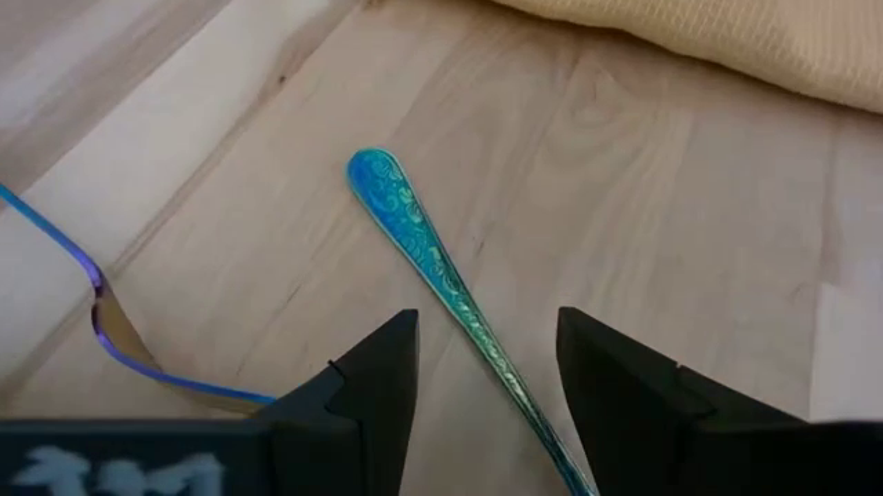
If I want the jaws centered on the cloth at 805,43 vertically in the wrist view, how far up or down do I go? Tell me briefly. I'd say 6.9 cm up.
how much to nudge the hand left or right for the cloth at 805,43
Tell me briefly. Maybe 11.7 cm to the right.
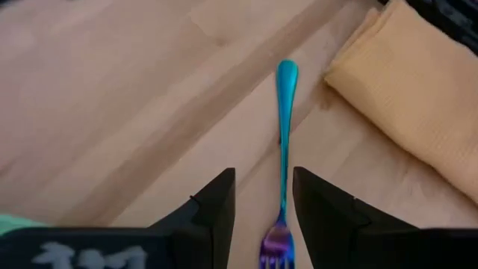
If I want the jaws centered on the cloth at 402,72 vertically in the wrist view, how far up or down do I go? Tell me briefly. I'd say 3.5 cm up.
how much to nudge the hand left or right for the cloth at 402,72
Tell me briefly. Maybe 12.8 cm to the right.
